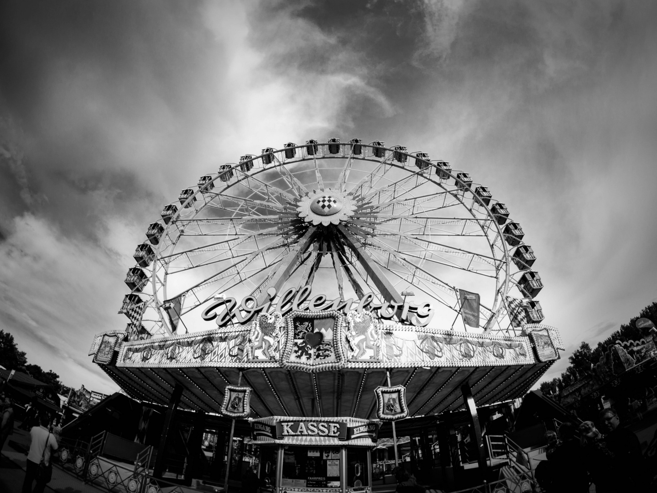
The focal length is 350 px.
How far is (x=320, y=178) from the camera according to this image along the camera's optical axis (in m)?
23.5

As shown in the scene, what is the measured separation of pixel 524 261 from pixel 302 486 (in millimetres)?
16706

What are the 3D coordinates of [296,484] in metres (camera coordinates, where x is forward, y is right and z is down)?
(11.79, -1.08, 8.07)

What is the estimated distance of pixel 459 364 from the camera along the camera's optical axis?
1384 cm

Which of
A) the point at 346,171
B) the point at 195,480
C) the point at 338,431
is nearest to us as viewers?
the point at 338,431

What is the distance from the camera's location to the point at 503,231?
837 inches

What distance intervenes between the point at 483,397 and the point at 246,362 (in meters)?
14.6

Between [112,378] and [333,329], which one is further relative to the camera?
[112,378]

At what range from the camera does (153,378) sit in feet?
56.6

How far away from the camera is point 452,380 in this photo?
15896 millimetres

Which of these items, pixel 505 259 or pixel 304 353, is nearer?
pixel 304 353

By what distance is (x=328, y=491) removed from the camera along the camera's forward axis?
37.5ft

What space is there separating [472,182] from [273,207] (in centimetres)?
1328

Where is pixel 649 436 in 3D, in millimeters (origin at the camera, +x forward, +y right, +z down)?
(11555, 10548, 6226)

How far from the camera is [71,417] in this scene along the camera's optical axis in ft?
112

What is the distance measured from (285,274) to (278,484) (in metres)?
10.5

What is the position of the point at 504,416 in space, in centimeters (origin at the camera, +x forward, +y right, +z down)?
(2193, 1101, 1065)

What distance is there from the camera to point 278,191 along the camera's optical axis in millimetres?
23411

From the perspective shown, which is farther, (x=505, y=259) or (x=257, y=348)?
(x=505, y=259)

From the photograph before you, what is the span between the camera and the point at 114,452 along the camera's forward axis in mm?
18053

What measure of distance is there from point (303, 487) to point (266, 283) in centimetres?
991

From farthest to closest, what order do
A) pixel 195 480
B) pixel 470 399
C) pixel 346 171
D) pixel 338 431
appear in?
pixel 346 171
pixel 195 480
pixel 470 399
pixel 338 431

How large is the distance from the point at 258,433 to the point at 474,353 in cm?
902
